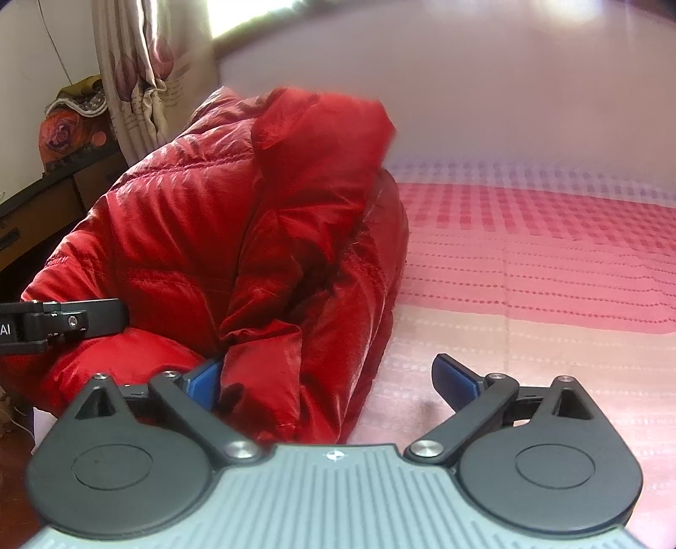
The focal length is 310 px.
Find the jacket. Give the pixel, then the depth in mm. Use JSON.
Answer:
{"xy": [203, 237], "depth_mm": 158}

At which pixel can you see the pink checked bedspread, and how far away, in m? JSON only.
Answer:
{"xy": [528, 270], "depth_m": 0.230}

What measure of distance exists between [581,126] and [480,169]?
0.198 meters

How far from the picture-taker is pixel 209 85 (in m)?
0.631

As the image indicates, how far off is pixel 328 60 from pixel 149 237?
1.716ft

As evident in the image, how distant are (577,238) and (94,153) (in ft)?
3.718

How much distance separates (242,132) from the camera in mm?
175

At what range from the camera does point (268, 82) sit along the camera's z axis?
57.7cm

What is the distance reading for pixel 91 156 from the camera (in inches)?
27.25

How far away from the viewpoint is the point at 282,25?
0.486 m

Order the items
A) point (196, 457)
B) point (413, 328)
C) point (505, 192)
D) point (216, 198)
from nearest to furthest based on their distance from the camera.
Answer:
1. point (196, 457)
2. point (216, 198)
3. point (413, 328)
4. point (505, 192)

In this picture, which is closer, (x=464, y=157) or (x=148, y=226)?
(x=148, y=226)

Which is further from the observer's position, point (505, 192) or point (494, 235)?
point (505, 192)

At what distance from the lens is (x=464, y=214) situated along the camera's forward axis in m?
0.339

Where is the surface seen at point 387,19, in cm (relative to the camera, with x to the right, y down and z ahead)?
(9.3, -44.9, 39.8)

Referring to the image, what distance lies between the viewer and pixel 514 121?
0.394 metres

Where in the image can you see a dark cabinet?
(42, 207)

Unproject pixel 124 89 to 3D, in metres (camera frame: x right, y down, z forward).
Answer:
(-0.539, -0.493, 0.566)

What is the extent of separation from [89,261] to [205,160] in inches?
3.92

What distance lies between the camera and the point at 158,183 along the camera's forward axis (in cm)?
16.9
